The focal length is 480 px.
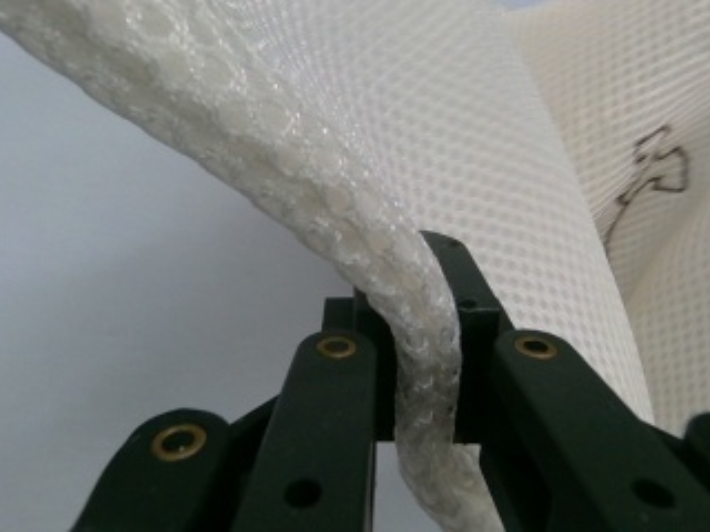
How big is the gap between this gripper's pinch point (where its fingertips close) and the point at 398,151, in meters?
0.05

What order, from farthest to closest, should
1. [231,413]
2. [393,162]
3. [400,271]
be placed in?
[231,413] > [393,162] > [400,271]

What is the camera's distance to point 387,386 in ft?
0.29

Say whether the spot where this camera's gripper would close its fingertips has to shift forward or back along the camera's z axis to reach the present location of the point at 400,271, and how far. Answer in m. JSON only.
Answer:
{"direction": "back", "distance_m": 0.031}

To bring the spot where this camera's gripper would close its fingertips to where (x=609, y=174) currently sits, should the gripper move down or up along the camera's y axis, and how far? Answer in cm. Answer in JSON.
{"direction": "up", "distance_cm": 4.1}

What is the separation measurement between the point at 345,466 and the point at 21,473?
0.527 ft

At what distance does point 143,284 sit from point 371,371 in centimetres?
15.5

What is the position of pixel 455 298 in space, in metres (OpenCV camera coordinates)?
(0.018, 0.006, 0.088)

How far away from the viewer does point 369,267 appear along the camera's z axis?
0.260ft

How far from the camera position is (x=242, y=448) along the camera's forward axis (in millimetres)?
66

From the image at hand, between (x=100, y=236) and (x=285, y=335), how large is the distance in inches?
3.45

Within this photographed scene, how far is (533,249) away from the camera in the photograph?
0.469 feet

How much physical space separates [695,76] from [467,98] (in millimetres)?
106

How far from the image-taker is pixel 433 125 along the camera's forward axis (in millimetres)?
152

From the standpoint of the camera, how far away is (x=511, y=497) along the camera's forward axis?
7.3 centimetres

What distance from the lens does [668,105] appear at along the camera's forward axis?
7.65 inches

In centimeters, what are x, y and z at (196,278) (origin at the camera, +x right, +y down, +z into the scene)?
(-6.7, 0.5, 20.5)

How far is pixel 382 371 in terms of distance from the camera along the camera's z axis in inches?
3.43

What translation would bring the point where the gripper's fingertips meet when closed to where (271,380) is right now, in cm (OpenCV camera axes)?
(-4.4, 4.5, 8.5)

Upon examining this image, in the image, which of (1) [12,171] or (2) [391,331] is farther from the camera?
(1) [12,171]

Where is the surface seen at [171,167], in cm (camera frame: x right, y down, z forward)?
(-8.5, -4.6, 22.3)

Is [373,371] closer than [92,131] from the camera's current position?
Yes

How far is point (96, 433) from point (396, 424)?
0.433 feet

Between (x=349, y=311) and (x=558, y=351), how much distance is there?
38 mm

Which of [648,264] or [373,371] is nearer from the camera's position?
[373,371]

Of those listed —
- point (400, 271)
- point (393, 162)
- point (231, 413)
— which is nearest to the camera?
point (400, 271)

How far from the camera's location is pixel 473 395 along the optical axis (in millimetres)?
87
